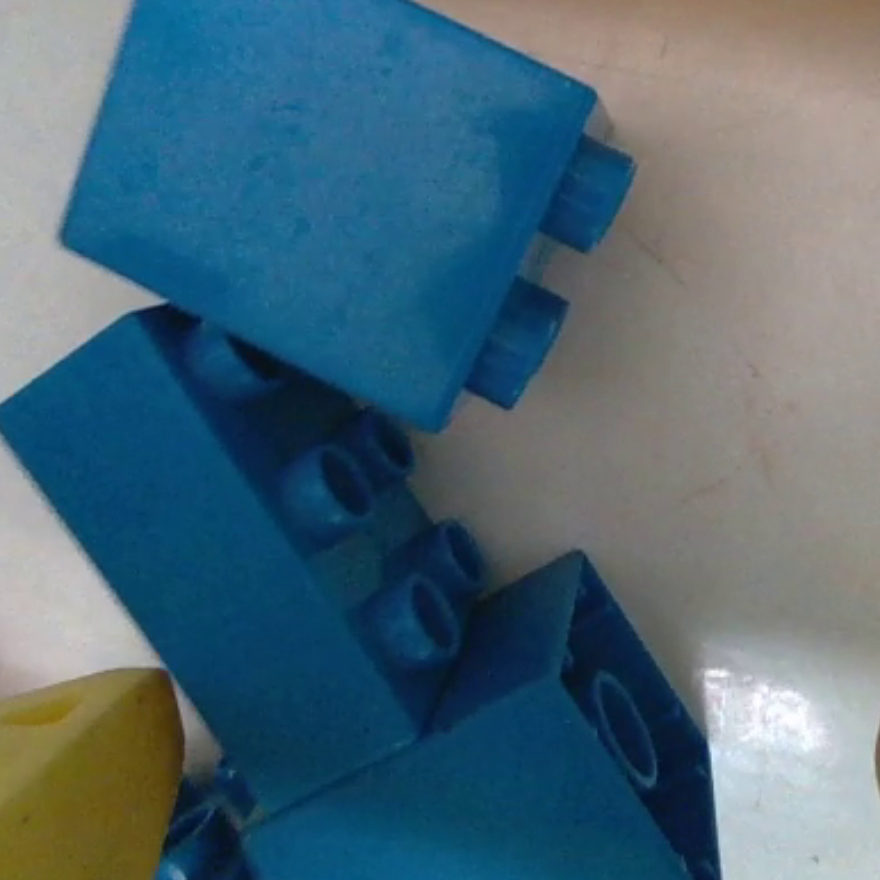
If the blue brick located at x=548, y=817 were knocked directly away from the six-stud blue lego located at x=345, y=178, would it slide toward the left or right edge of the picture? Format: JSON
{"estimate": "right"}
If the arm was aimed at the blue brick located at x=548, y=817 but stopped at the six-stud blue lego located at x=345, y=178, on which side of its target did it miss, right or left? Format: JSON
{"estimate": "left"}
